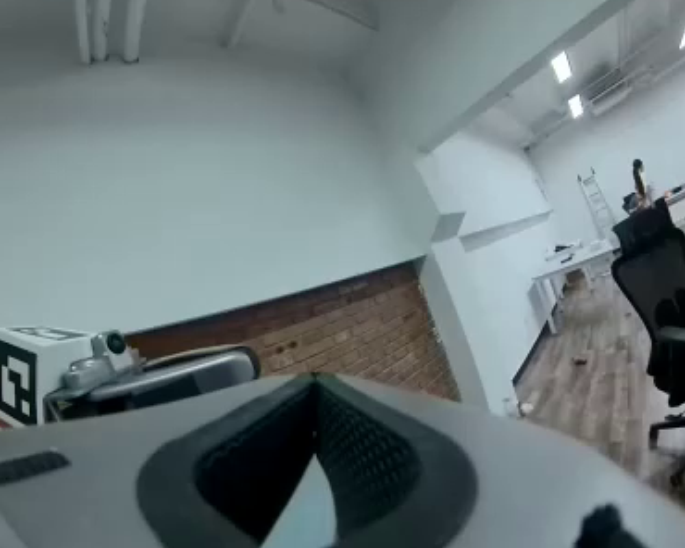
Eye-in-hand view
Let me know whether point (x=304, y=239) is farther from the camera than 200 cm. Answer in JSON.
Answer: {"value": false}
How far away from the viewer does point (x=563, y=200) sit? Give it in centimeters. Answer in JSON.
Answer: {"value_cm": 556.9}
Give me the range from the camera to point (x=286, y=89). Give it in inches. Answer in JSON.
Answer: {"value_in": 64.1}
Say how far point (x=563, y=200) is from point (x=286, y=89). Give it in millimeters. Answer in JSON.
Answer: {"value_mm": 6823}
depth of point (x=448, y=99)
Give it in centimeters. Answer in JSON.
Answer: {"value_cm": 162.2}
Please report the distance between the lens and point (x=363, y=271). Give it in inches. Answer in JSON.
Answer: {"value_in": 60.7}
